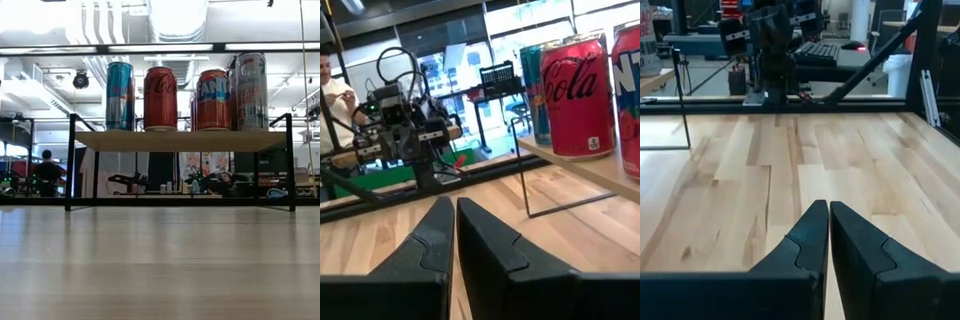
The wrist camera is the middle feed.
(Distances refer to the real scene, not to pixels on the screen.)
> How far do you reckon pixel (631, 108) is from pixel (472, 29)? Tell me briefly.
Somewhere around 4.59 meters.
> From this vantage point, how far off is pixel (631, 108)? Tell me briefly.
About 0.25 meters from the camera.
> Estimate how far from the lens pixel (495, 114) is. Tell me briefly.
Roughly 4.79 meters.
> Pixel (422, 234) and pixel (512, 71): distance? Tell me briefly.
About 4.67 meters.
> What's the depth of pixel (472, 50) in this frame? Tell me briefly.
Close to 4.50 meters.
> Report the depth value at pixel (439, 40). Tell me briefly.
It's roughly 4.37 meters from the lens.
